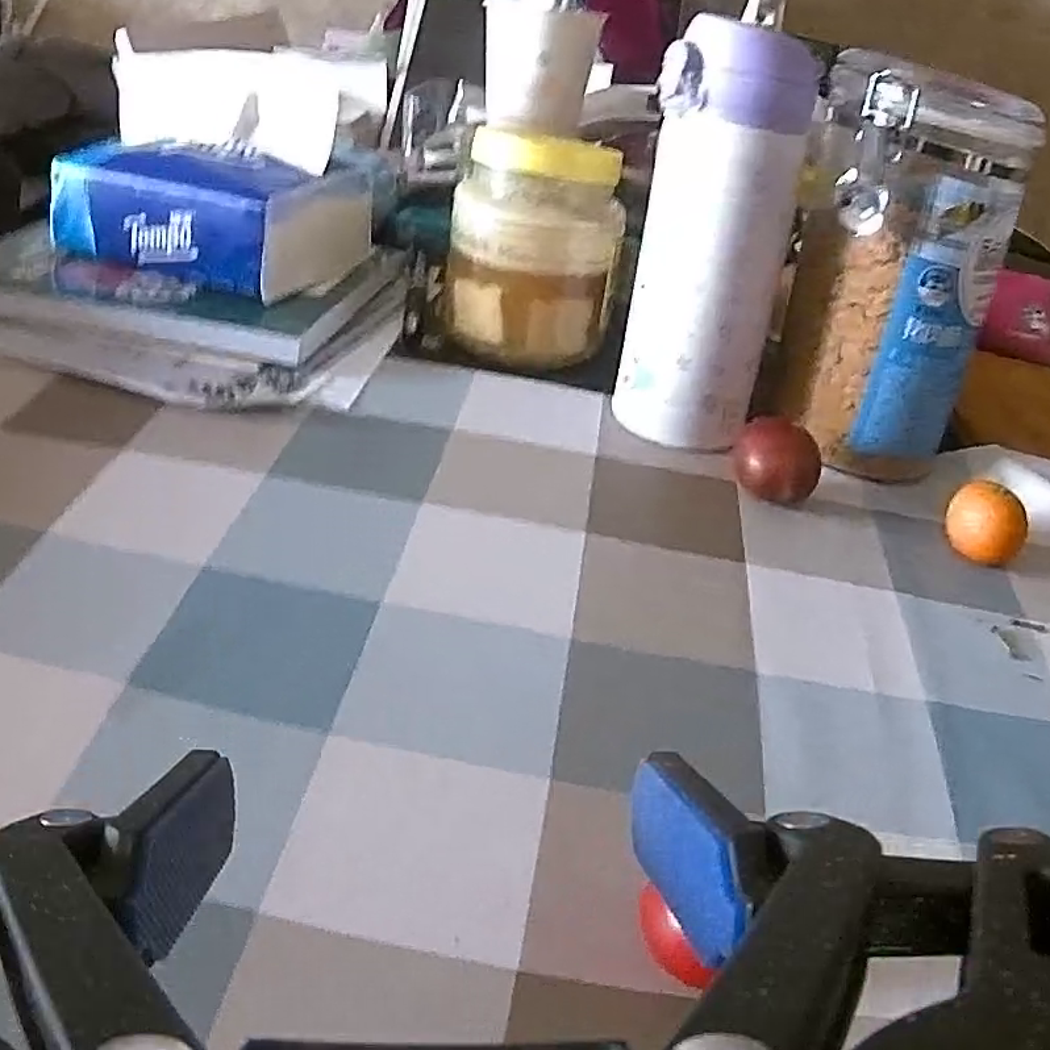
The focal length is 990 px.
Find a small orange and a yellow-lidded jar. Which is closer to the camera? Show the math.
Small orange: pixel (988, 524), depth ≈ 37.2 cm
Yellow-lidded jar: pixel (534, 215), depth ≈ 45.2 cm
Comparison: 37.2 < 45.2
Closer: small orange
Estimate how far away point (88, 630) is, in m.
0.301
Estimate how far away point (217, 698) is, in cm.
28.4
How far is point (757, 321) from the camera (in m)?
0.410
